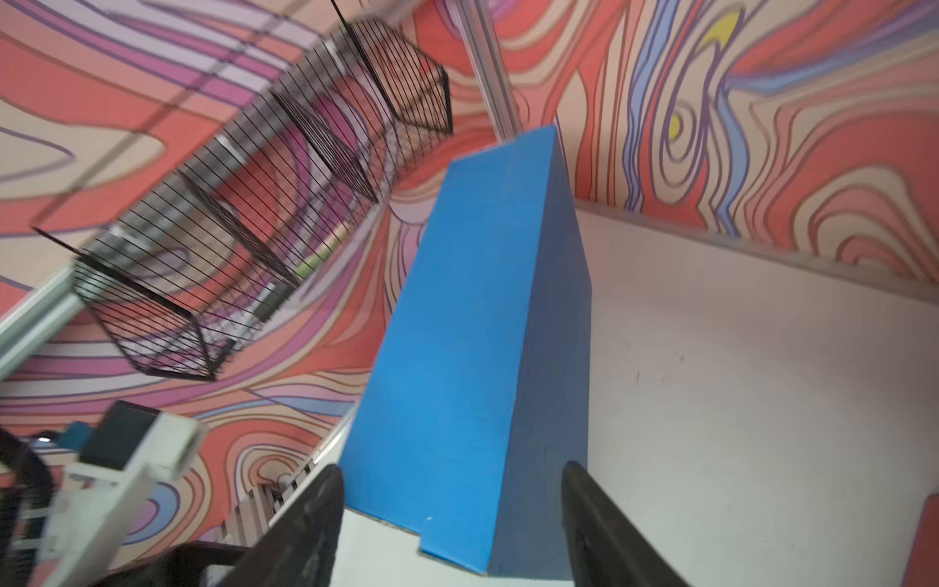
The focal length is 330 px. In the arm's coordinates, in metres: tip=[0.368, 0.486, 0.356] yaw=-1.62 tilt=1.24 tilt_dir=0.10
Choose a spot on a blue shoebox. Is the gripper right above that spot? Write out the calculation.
Blue shoebox: pixel (467, 330)
Where the gripper would land: (592, 579)
Gap right in the image ≈ -0.014 m
Gap up in the image ≈ 0.089 m
Image right, in the arm's axes = (cos(yaw), sin(yaw)) = (cos(-1.62), sin(-1.62)) = (-0.049, -0.999)
Image up, in the arm's axes = (-sin(yaw), cos(yaw)) = (0.999, -0.049)
Move = gap right * image right + gap up * image up = -0.014 * (-0.049, -0.999) + 0.089 * (0.999, -0.049) = (0.090, 0.010) m
New position = tip + move = (0.368, 0.486) + (0.090, 0.010) = (0.458, 0.496) m
Length of the move = sqrt(0.090^2 + 0.010^2) = 0.091 m
Lined up (within 0.02 m)? 0.091 >= 0.02, so no
